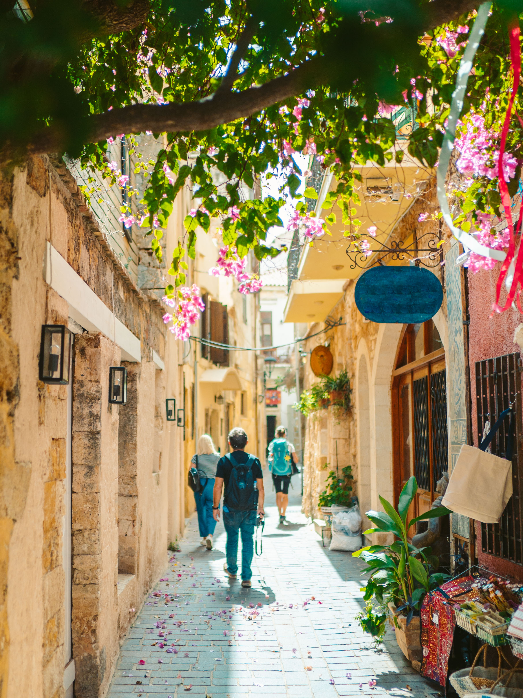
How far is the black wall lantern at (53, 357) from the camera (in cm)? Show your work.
Opposite edges: (56, 324), (53, 383)
Physical size ~ 25.1 cm
Apparent size = sqrt((56 - 53)**2 + (383 - 324)**2) = 59 px
Focal length ~ 690 px
Depth = focal length * physical size / apparent size = 690 * 25.1 / 59 = 293.5 cm
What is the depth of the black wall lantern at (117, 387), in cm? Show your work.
Opposite edges: (118, 366), (117, 403)
Physical size ~ 27.3 cm
Apparent size = sqrt((118 - 117)**2 + (403 - 366)**2) = 37 px
Depth = focal length * physical size / apparent size = 690 * 27.3 / 37 = 509.1 cm
